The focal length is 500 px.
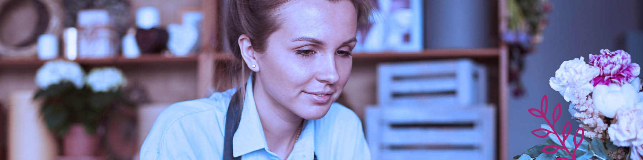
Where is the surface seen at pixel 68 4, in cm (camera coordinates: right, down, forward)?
(-129, -38, 256)

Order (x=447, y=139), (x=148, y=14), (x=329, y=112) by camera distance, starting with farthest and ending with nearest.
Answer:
(x=148, y=14)
(x=447, y=139)
(x=329, y=112)

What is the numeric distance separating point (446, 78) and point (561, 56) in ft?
2.92

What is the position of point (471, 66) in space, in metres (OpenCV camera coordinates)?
(0.61, -0.05, 2.03)

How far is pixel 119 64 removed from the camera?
105 inches

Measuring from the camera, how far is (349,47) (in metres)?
1.04

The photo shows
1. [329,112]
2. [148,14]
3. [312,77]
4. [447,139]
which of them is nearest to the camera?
[312,77]

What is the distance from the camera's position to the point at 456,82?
79.8 inches

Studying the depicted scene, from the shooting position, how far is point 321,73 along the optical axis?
0.99m

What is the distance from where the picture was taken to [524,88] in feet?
7.94

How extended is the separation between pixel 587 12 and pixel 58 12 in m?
2.76

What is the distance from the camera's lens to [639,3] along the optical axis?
263 cm

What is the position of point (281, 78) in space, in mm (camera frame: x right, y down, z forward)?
(-81, -2, 1018)

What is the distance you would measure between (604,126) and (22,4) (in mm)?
2890

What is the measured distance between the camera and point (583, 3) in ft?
8.67

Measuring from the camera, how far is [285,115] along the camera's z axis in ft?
3.84

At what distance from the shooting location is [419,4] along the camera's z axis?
6.86 ft

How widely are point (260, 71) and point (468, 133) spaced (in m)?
1.15

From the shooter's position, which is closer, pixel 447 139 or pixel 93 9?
pixel 447 139

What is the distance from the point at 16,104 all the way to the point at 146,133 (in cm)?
57

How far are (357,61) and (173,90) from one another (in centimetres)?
100

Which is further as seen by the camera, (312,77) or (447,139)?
(447,139)
